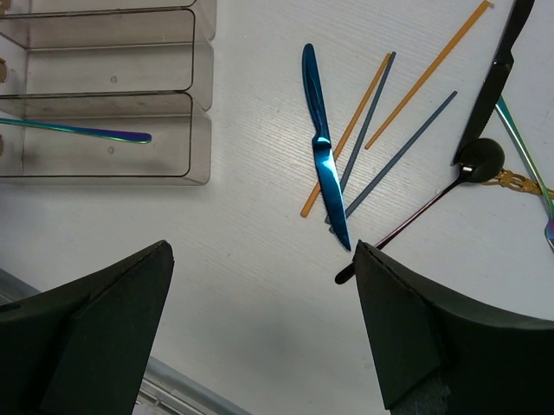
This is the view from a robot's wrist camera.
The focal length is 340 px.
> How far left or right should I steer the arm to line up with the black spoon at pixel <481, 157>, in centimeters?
About 20.4 cm right.
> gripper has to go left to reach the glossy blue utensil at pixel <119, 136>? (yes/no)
Yes.
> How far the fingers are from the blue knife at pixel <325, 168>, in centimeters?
It's 21.0 cm.
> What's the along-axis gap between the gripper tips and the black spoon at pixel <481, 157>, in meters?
Roughly 0.167 m.
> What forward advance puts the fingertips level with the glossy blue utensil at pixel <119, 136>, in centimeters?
Looks like 22.0 cm.
